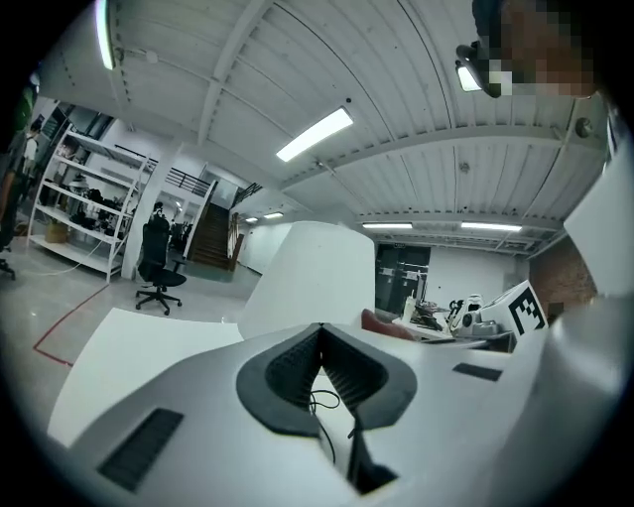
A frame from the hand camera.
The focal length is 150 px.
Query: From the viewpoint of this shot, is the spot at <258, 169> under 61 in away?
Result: no
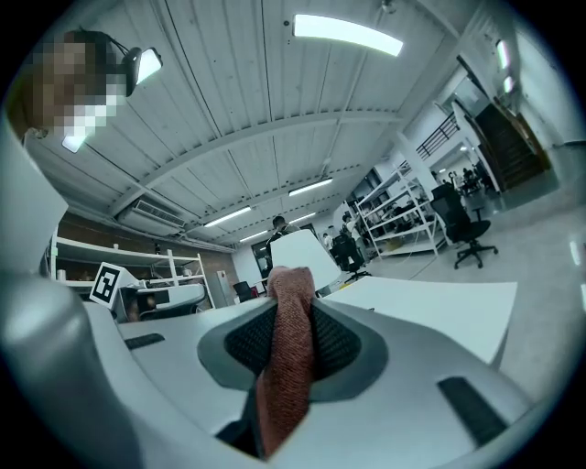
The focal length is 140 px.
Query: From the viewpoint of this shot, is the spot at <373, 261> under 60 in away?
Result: no
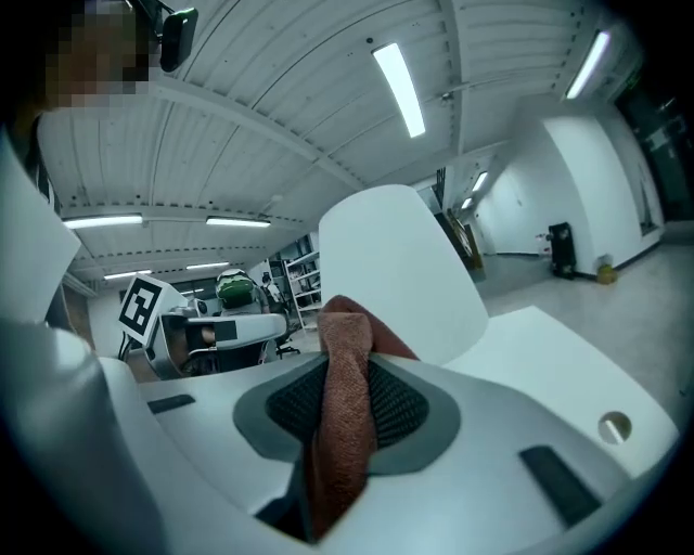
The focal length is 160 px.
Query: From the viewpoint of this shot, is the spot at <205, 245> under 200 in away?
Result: yes
